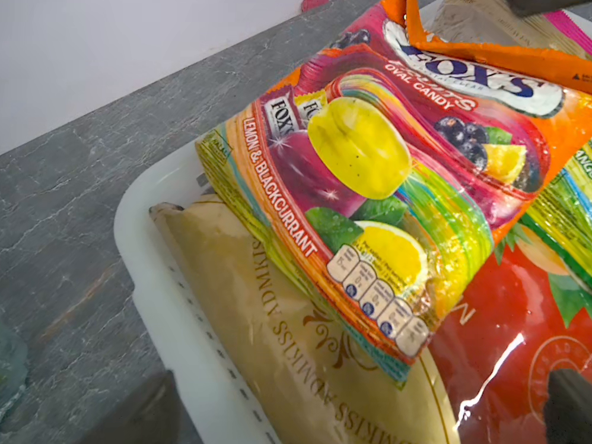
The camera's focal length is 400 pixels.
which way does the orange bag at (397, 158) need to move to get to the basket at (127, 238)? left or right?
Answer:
left
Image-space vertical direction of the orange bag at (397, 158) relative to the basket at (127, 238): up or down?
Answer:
up
